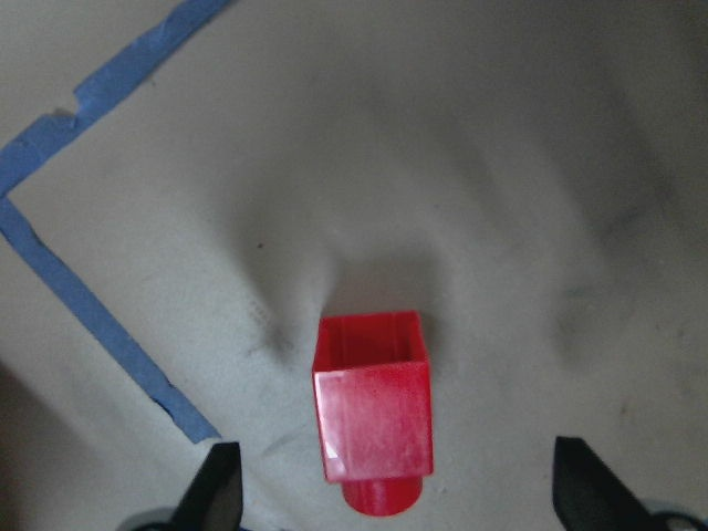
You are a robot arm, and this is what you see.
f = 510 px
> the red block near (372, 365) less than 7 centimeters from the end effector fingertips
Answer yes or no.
yes
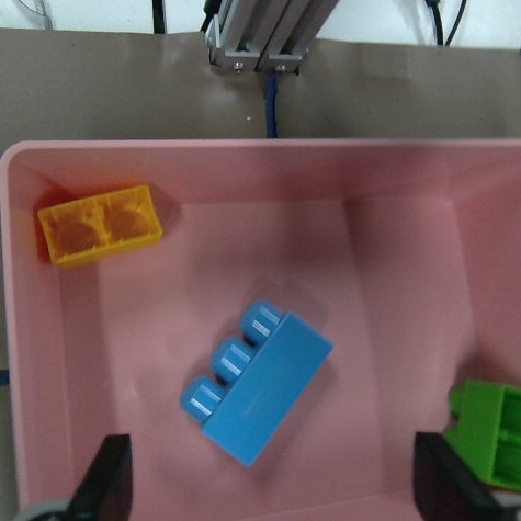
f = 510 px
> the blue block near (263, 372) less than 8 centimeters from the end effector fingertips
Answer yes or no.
no
